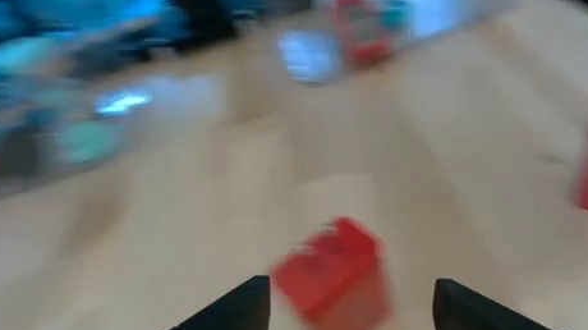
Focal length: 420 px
Distance the end effector must still advance to draw level with the red block at (329, 278) (centimetres)? Tell me briefly.
Answer: Around 5.6 cm forward.
